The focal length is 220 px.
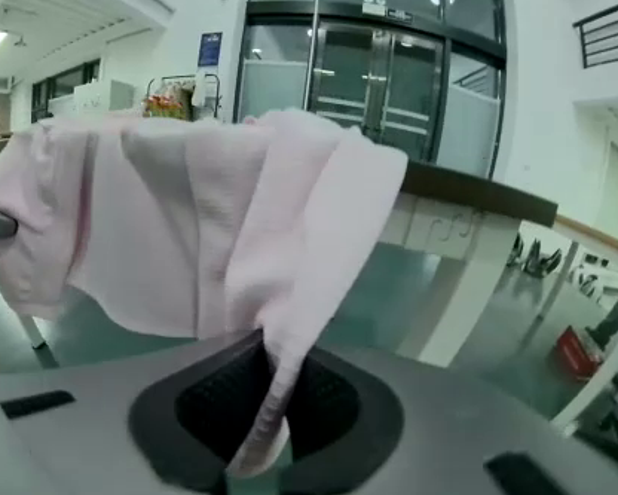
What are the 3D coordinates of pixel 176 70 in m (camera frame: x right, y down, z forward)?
(-1.624, -2.237, 2.003)

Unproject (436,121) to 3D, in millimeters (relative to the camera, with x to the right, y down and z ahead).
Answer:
(1592, -1471, 2349)

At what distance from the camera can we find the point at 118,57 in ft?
6.116

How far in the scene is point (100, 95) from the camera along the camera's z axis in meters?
1.743

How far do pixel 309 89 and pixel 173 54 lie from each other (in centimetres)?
187.0

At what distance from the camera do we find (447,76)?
208.2 centimetres

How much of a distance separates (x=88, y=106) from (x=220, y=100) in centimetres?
203.3

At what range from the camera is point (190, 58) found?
6.377 feet

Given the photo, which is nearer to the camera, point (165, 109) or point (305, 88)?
point (165, 109)

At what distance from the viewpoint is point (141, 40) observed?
1.790 meters

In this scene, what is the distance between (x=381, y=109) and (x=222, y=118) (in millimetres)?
1873

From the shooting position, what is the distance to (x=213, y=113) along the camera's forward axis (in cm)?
222.6

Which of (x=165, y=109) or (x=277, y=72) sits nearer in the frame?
(x=165, y=109)

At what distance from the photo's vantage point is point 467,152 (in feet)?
8.183

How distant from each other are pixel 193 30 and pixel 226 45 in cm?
56.0

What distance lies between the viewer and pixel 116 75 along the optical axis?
78.09 inches

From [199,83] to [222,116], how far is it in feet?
1.484

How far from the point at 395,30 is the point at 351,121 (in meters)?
1.307

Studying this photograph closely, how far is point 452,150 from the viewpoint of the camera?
250.9cm

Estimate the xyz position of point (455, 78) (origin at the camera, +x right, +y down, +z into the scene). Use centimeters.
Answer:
(191.6, -201.4, 214.5)

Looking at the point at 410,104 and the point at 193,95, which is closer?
the point at 193,95
